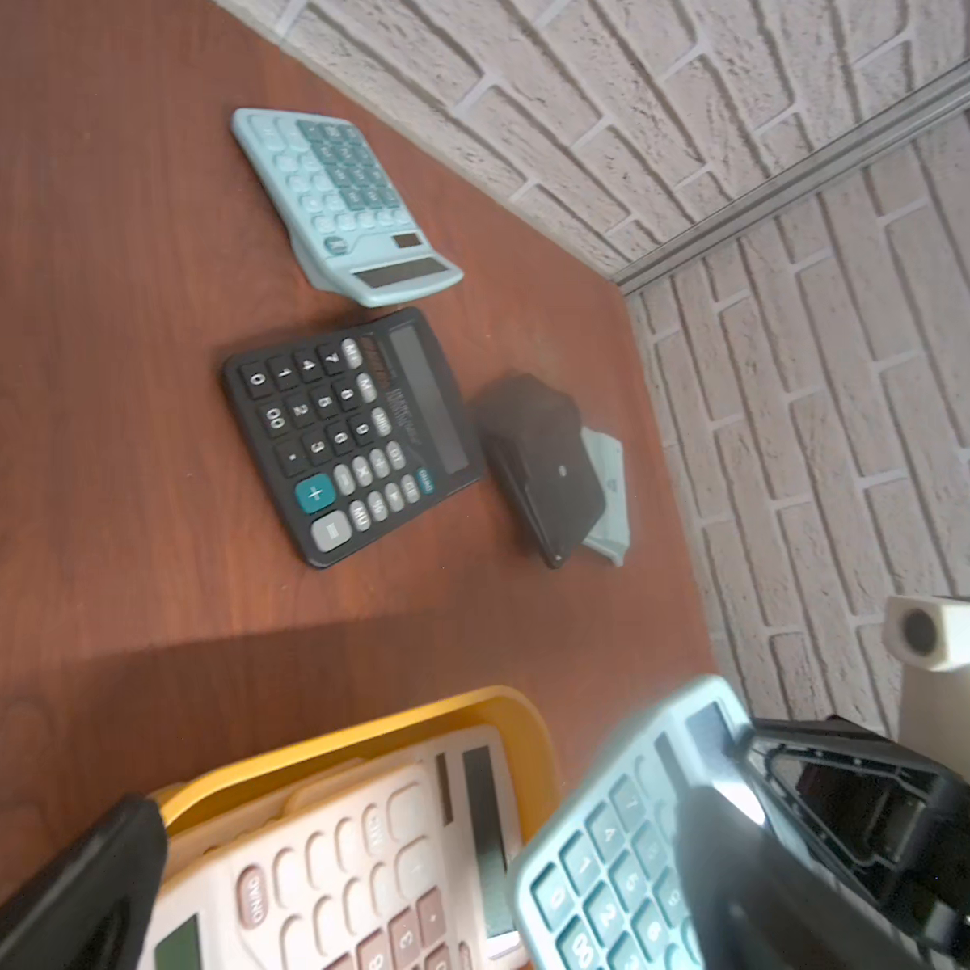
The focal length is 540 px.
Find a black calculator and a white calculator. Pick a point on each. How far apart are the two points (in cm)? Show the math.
Black calculator: pixel (363, 442), depth ≈ 32.6 cm
White calculator: pixel (368, 880), depth ≈ 21.0 cm
Offset in the image plane ≈ 17.0 cm
Depth offset = 32.6 - 21.0 = 11.6 cm
Total distance = sqrt(offset in the image plane^2 + depth offset^2) = sqrt(17.0^2 + 11.6^2) = 20.6 cm
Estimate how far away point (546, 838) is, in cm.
21.5
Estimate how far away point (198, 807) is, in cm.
19.8
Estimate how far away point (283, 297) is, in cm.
34.1
